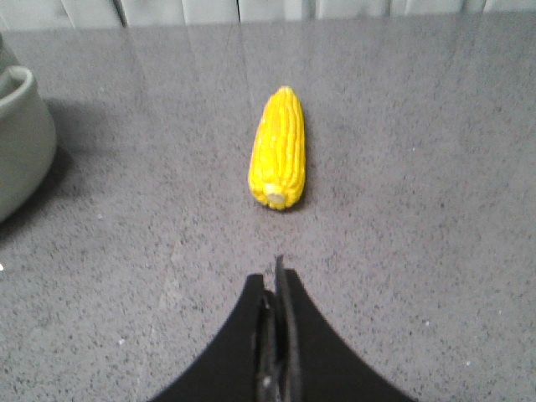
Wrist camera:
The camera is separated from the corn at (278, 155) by 371 millimetres.
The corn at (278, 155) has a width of 49 millimetres.
